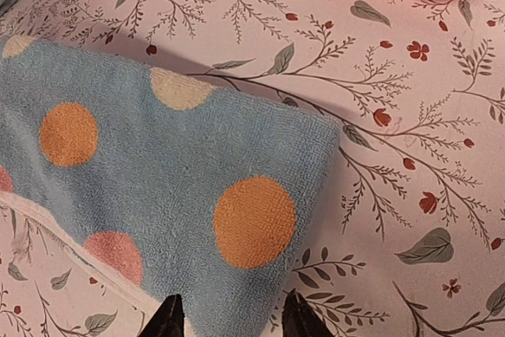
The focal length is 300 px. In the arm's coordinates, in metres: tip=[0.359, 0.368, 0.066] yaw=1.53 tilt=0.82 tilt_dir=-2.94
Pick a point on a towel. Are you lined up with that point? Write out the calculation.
Towel: at (180, 183)
Where the gripper would land if lowered vertically: (254, 293)
Offset right in the picture ≈ -0.038 m
Offset up in the picture ≈ 0.058 m
Picture right, in the arm's axes = (cos(yaw), sin(yaw)) = (cos(1.53), sin(1.53)) = (0.041, 0.999)
Picture up, in the arm's axes = (-sin(yaw), cos(yaw)) = (-0.999, 0.041)
Move = offset right · picture right + offset up · picture up = -0.038 · (0.041, 0.999) + 0.058 · (-0.999, 0.041) = (-0.059, -0.036) m
Goal = tip + move = (0.359, 0.368) + (-0.059, -0.036) = (0.300, 0.332) m
Distance to move = √((-0.059)² + (-0.036)²) = 0.069 m
Lined up (within 0.02 m)? 0.069 ≥ 0.02, so no
